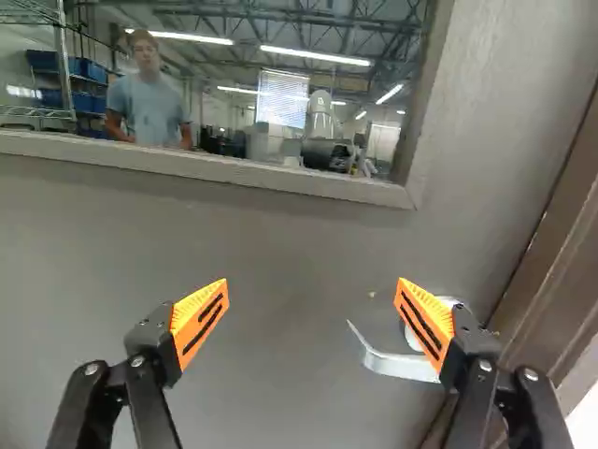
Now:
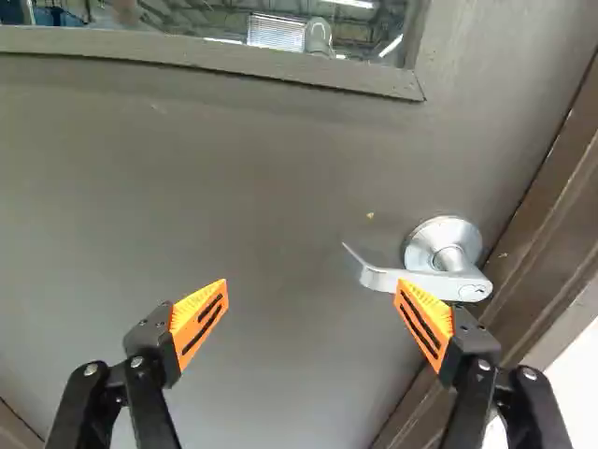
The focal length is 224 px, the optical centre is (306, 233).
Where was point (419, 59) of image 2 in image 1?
[409, 179]
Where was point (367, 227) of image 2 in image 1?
[368, 305]
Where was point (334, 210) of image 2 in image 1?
[337, 292]
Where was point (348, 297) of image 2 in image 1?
[350, 368]
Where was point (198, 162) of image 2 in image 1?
[217, 250]
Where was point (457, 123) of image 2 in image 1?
[444, 225]
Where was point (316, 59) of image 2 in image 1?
[323, 179]
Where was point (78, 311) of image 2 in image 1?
hidden
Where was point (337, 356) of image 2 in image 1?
[340, 424]
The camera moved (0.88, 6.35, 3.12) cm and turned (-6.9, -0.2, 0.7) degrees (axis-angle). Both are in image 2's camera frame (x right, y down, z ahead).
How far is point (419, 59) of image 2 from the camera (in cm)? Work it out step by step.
In image 1: (409, 179)
Lens distortion: small
Without the rotation = (409, 179) rotated by (6.9, 0.2, -0.7) degrees = (413, 148)
Disparity in y = 148 − 59 = 89 px
Pixels from centre = 148 − 233 = -85 px
Depth = (focal length × move down − pixels from centre × move ahead) / disparity = (224 × 6.35 − (-85) × 3.12) / 89 = (1422.4 − (-265.2)) / 89 = 1687.6 / 89 = 19.0 cm
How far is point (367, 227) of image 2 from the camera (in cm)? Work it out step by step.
In image 1: (368, 305)
Lens distortion: small
Without the rotation = (368, 305) rotated by (6.9, 0.2, -0.7) degrees = (368, 276)
Disparity in y = 276 − 227 = 49 px
Pixels from centre = 276 − 233 = 43 px
Depth = (focal length × move down − pixels from centre × move ahead) / disparity = (224 × 6.35 − 43 × 3.12) / 49 = (1422.4 − 134.16) / 49 = 1288.24 / 49 = 26.3 cm
